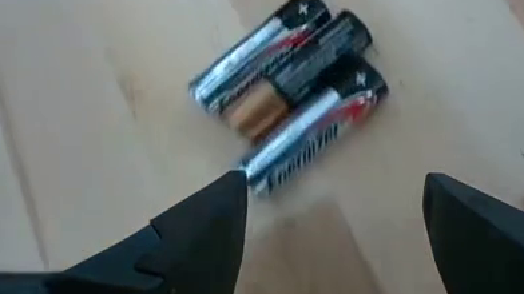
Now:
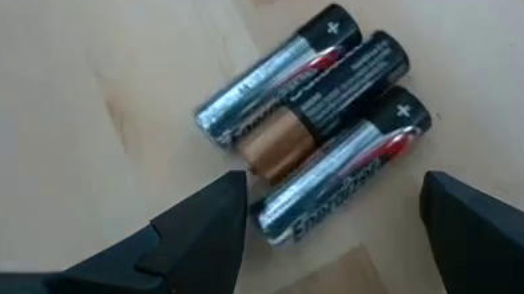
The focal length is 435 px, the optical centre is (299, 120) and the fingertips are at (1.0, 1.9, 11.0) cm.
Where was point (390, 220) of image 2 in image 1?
[355, 175]
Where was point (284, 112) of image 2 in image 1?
[262, 83]
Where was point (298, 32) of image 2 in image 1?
[274, 14]
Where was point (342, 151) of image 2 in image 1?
[311, 115]
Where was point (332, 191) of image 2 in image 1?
[301, 148]
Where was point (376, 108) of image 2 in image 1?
[339, 78]
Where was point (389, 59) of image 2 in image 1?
[351, 34]
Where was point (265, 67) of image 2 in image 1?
[247, 45]
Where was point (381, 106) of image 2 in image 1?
[344, 75]
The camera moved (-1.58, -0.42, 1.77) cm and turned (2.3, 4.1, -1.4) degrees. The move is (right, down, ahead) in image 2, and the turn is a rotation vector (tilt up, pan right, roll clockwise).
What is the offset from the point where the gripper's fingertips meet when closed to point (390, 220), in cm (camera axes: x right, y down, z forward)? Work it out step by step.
Match in image 1: (355, 175)
Lens distortion: small
With the camera's turn undone = (355, 175) rotated by (-2.3, -4.1, 1.4) degrees = (322, 193)
Shift in x = 322 − 390 = -68 px
Pixels from centre = 322 − 299 = 23 px
Depth = (focal length × move right − pixels from centre × move ahead) / shift = (435 × (-1.58) − 23 × 1.77) / (-68) = (-687.3 − 40.71) / (-68) = -728.01 / (-68) = 10.7 cm
Right of the camera = (x − centre x) × depth / focal length = (390 − 299) × 10.7 / 435 = 2.2 cm
Down from the camera = (y − centre y) × depth / focal length = (220 − 120) × 10.7 / 435 = 2.5 cm
Offset = (right, down, depth) − fingertips = (2.2, 2.5, 10.7) − (1.0, 1.9, 11.0) = (1.2, 0.6, -0.3) cm
If I closed now, would that point be between the fingertips? yes
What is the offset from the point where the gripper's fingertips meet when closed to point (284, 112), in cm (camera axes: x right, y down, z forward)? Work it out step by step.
Match in image 1: (262, 83)
Lens distortion: small
With the camera's turn undone = (262, 83) rotated by (-2.3, -4.1, 1.4) degrees = (231, 99)
Shift in x = 231 − 284 = -53 px
Pixels from centre = 231 − 299 = -68 px
Depth = (focal length × move right − pixels from centre × move ahead) / shift = (435 × (-1.58) − (-68) × 1.77) / (-53) = (-687.3 − (-120.36)) / (-53) = -566.94 / (-53) = 10.7 cm
Right of the camera = (x − centre x) × depth / focal length = (284 − 299) × 10.7 / 435 = -0.4 cm
Down from the camera = (y − centre y) × depth / focal length = (112 − 120) × 10.7 / 435 = -0.2 cm
Offset = (right, down, depth) − fingertips = (-0.4, -0.2, 10.7) − (1.0, 1.9, 11.0) = (-1.4, -2.1, -0.3) cm
If I closed now, would that point be between the fingertips? no
